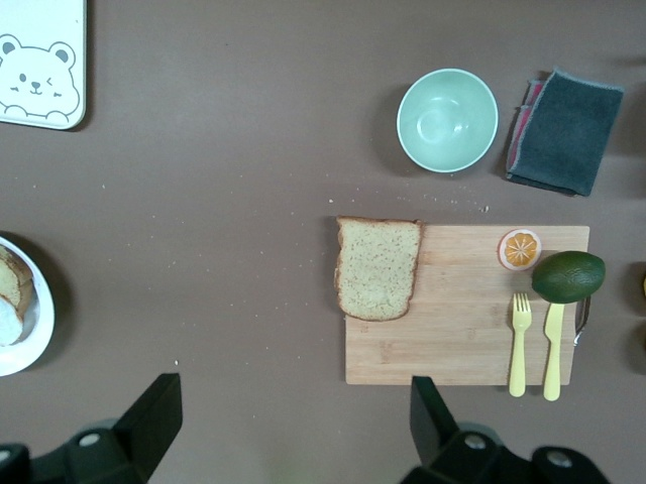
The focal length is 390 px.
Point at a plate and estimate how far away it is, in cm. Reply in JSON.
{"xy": [16, 357], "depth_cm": 57.4}
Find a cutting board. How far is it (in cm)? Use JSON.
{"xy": [454, 337], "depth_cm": 56.0}
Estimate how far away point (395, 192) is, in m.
0.537
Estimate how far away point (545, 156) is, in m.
0.501
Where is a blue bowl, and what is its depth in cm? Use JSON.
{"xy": [447, 116], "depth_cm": 49.9}
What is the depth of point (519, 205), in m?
0.533
